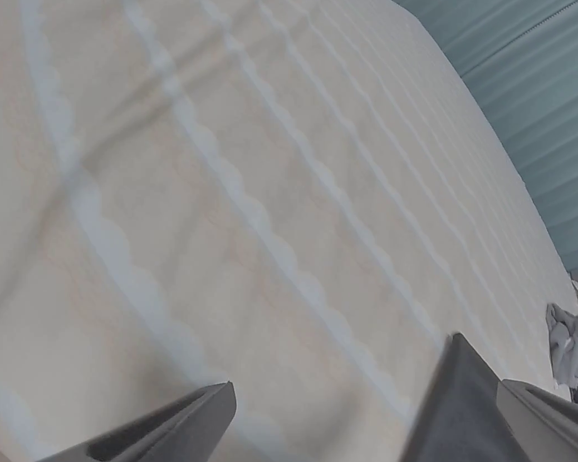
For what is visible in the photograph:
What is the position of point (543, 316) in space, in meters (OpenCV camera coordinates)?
(0.522, 0.180, 0.432)

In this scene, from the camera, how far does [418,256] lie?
25.1 centimetres

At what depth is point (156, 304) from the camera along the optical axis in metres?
0.126

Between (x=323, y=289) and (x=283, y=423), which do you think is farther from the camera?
(x=323, y=289)

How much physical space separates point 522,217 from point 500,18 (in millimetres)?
1149

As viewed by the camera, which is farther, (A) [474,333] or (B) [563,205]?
(B) [563,205]

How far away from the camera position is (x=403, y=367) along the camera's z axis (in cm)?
18.4

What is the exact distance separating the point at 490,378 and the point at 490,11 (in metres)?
1.671

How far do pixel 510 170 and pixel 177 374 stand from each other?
45.35 inches

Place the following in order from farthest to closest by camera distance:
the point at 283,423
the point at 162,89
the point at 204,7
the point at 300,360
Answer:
1. the point at 204,7
2. the point at 162,89
3. the point at 300,360
4. the point at 283,423

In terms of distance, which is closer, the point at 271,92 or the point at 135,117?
the point at 135,117

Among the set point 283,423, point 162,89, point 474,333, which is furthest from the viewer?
point 474,333

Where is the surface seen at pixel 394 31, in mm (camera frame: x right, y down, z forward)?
(235, -509, 611)

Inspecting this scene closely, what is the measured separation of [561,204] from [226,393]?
1.780 m

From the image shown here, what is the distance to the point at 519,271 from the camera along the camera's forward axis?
43.2 cm

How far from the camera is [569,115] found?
0.925 metres

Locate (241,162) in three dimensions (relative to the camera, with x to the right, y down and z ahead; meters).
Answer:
(-0.031, -0.043, 0.186)

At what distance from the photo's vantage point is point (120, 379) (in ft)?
0.346

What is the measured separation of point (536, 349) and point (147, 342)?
55.4 cm

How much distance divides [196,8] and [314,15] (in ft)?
0.662

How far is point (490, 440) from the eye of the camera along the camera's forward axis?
17.9cm

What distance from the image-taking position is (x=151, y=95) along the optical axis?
16.8 cm

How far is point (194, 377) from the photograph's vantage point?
120 millimetres
